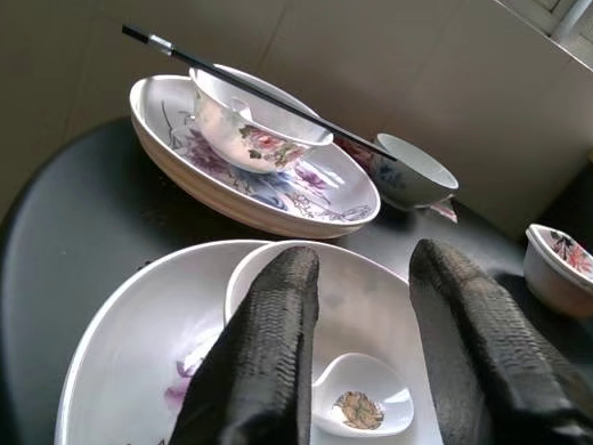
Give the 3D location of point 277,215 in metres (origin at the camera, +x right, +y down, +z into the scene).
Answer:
(-0.012, -0.005, 0.295)

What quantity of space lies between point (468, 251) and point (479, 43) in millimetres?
291

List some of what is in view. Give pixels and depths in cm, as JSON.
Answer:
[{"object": "small white spoon", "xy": [360, 402], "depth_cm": 22.2}, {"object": "floral bowl", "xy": [256, 128], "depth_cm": 34.5}, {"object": "white bowl", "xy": [373, 304], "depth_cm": 24.7}]

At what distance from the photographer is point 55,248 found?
0.233 m

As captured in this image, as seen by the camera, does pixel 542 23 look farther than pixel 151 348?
Yes

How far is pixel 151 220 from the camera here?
290 millimetres

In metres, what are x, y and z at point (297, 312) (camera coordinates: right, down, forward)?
(0.000, 0.014, 0.071)

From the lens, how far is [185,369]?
201 mm

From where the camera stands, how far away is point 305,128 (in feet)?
1.393

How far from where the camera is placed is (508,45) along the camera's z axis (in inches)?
24.25

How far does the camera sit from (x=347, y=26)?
0.578m

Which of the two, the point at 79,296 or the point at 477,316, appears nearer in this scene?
the point at 477,316

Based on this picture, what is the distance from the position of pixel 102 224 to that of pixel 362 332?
0.156 meters

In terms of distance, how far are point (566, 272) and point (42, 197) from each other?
463mm

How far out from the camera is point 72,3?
0.536 metres

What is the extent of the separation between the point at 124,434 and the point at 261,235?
0.593 ft

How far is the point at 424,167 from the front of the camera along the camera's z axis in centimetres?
55.0

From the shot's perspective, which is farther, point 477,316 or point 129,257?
point 129,257
